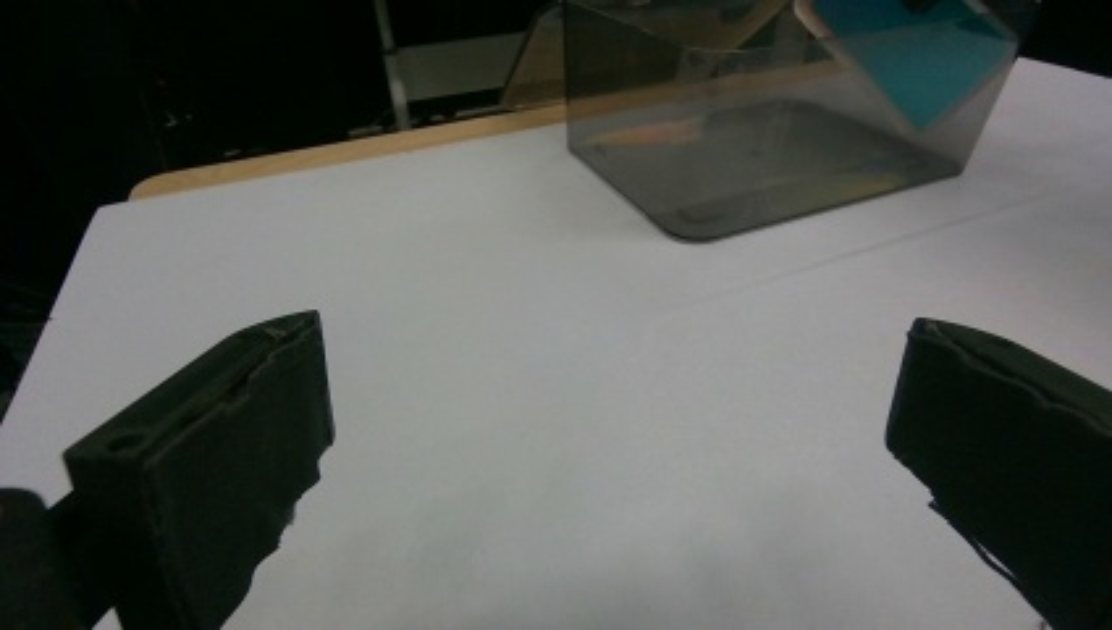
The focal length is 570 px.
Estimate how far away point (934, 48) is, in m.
0.291
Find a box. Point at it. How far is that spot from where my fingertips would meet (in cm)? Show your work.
Where the fingertips would meet: pixel (604, 353), depth ≈ 11.4 cm
Box: pixel (754, 119), depth ≈ 27.3 cm
Ahead = object depth - fingertip depth = 27.3 - 11.4 = 15.9 cm
Right of the fingertips ≈ 8.5 cm
Down from the fingertips ≈ -10.2 cm
Straight-line distance = sqrt(ahead^2 + right^2 + down^2) = sqrt(15.9^2 + 8.5^2 + (-10.2)^2) = 20.7 cm
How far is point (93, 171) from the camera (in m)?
1.162
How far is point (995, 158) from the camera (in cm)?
38.5
